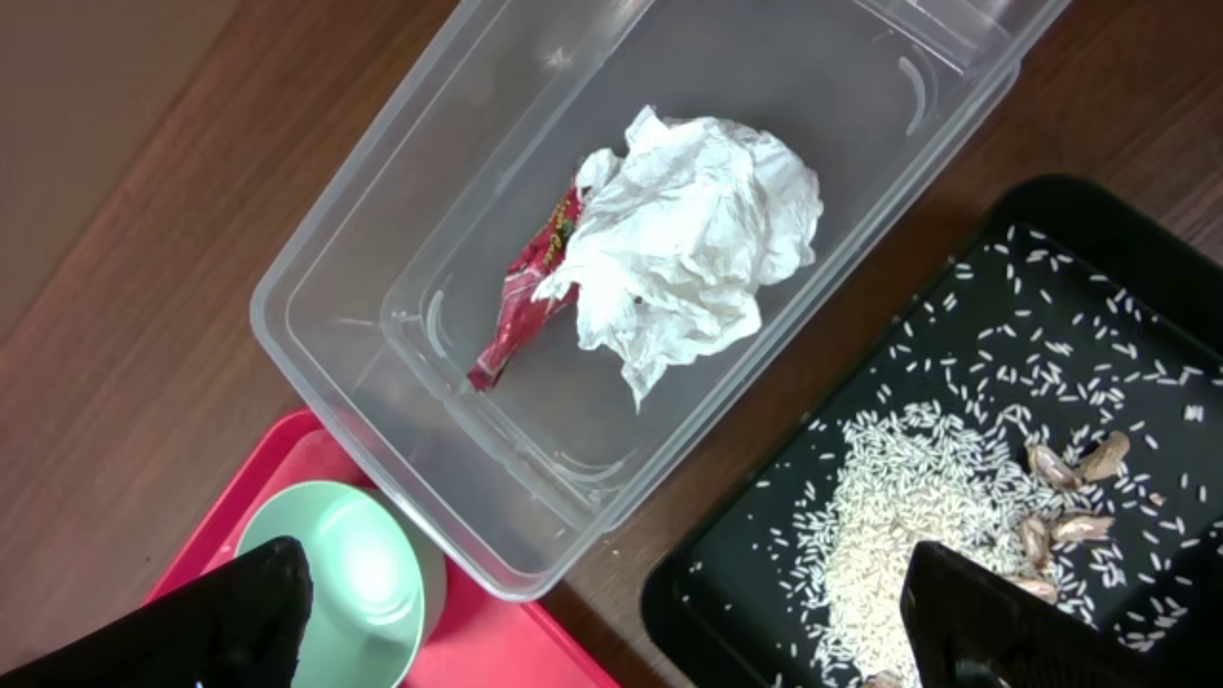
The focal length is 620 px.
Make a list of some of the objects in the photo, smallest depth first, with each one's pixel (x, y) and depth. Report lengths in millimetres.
1. brown garlic clove: [1078, 528]; 273 mm
2. brown garlic clove: [1105, 461]; 273 mm
3. brown garlic clove: [1032, 534]; 277 mm
4. brown garlic clove: [1044, 461]; 279 mm
5. black tray: [1097, 276]; 280 mm
6. crumpled white tissue: [671, 247]; 295 mm
7. red wrapper: [522, 318]; 329 mm
8. red tray: [480, 639]; 344 mm
9. green cup: [379, 585]; 348 mm
10. clear plastic container: [377, 308]; 359 mm

